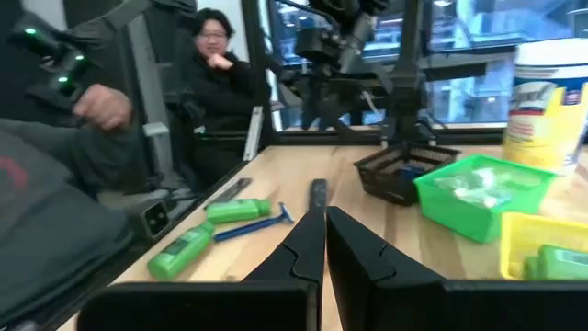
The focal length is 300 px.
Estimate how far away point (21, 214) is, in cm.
50.9
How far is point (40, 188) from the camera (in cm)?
55.1
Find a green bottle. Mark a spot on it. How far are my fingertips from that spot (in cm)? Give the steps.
Where the fingertips would meet: at (328, 217), depth ≈ 10.9 cm
Green bottle: at (176, 256), depth ≈ 35.9 cm
Ahead = object depth - fingertip depth = 35.9 - 10.9 = 25.0 cm
Right of the fingertips ≈ -15.8 cm
Down from the fingertips ≈ 9.1 cm
Straight-line distance = sqrt(ahead^2 + right^2 + down^2) = sqrt(25.0^2 + (-15.8)^2 + 9.1^2) = 30.9 cm
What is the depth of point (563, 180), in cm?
48.8
